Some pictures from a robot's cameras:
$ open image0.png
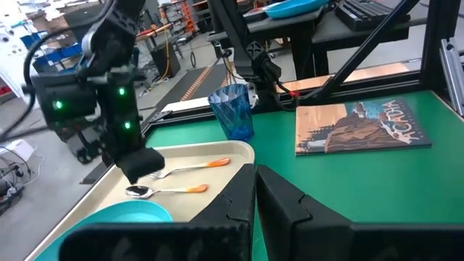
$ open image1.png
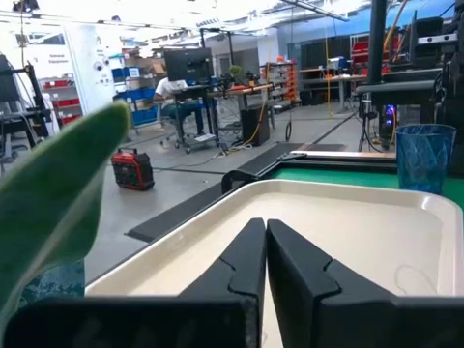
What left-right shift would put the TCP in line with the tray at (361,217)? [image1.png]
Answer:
Right: 179mm.
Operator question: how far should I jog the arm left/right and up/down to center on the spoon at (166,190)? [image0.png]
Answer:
Left: 146mm and down: 212mm.
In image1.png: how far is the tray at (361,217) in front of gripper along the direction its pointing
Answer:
Approx. 336mm.
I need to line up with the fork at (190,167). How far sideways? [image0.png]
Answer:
Left: 106mm.
